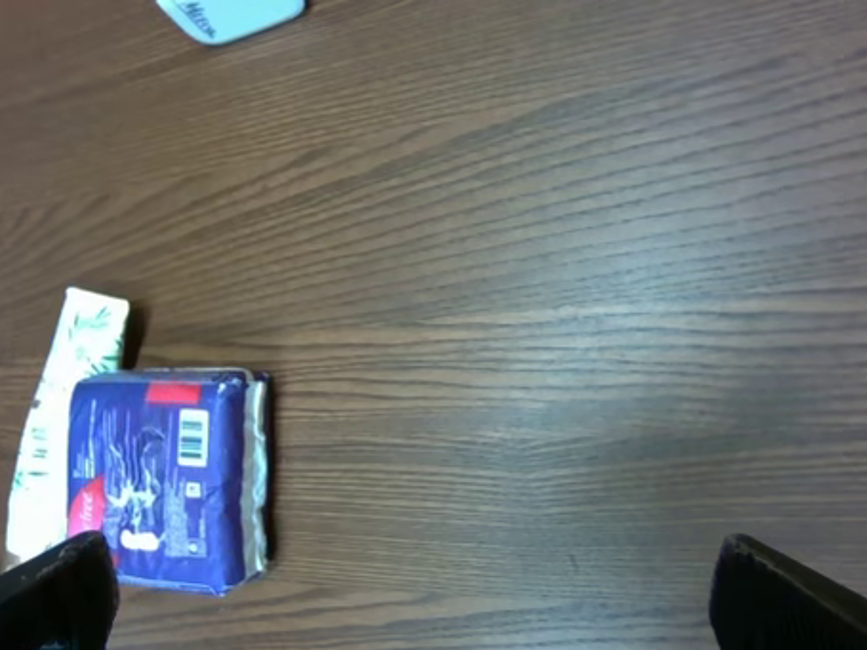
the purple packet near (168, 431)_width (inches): 5
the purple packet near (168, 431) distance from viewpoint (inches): 15
